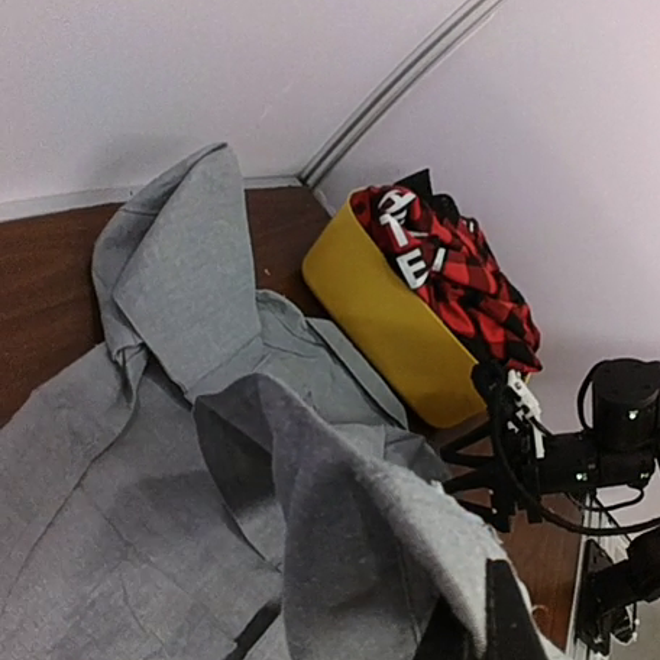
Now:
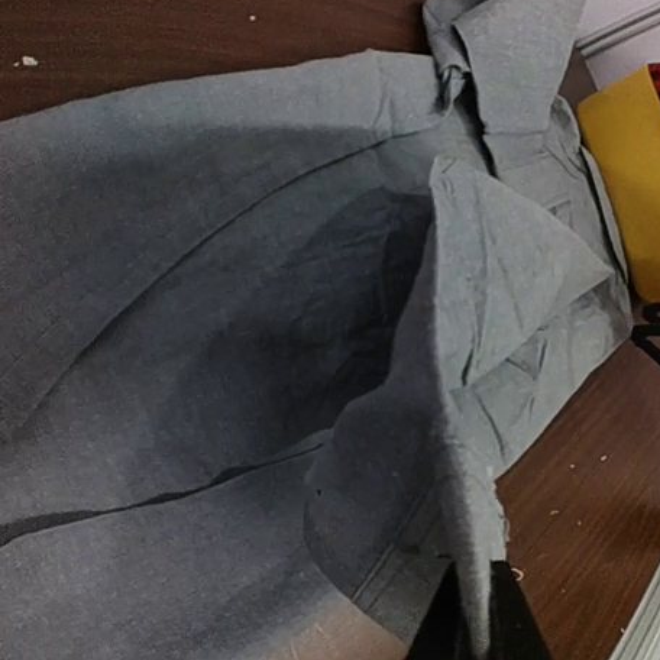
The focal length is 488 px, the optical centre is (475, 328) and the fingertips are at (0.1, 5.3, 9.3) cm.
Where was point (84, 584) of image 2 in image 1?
out of view
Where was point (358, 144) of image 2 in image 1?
[61, 494]
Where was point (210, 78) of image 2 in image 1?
out of view
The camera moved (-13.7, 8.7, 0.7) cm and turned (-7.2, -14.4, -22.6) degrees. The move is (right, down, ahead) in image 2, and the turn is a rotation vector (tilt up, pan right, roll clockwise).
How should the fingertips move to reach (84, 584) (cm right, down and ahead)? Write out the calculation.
Same point in image 1: out of view, so can't triangulate
Estimated depth: about 11.9 cm
Right of the camera: about -14.0 cm
Down from the camera: about 9.1 cm
Offset = (right, down, depth) - fingertips = (-14.0, 9.1, 11.9) - (0.1, 5.3, 9.3) = (-14.1, 3.8, 2.6) cm
Would closing now pinch that exact spot? no
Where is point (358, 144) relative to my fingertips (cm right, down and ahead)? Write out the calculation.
Same point in image 1: (61, 494)
Lens distortion: too large to triangulate
Estimated depth: about 27.0 cm
Right of the camera: about -7.0 cm
Down from the camera: about -11.0 cm
Offset = (right, down, depth) - fingertips = (-7.0, -11.0, 27.0) - (0.1, 5.3, 9.3) = (-7.1, -16.3, 17.7) cm
Would closing now pinch that exact spot? no
